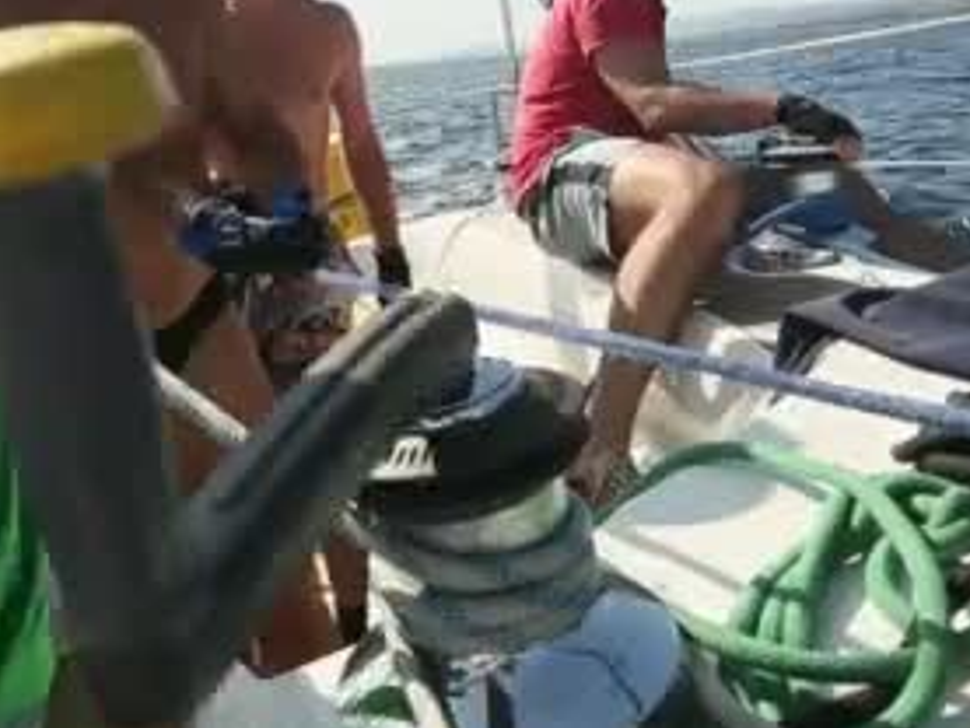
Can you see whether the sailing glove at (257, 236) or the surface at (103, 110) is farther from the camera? Looks like the sailing glove at (257, 236).
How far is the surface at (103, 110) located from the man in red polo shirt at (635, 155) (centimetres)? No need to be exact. It comes to 271 centimetres.
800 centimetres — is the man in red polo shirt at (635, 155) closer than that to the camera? Yes.
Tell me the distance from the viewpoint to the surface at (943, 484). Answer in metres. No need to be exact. I'd say 1.86 metres.
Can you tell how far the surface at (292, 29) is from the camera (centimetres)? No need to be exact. Depth: 436 centimetres.
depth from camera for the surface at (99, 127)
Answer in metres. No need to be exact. The camera is 0.81 metres from the surface at (99, 127).
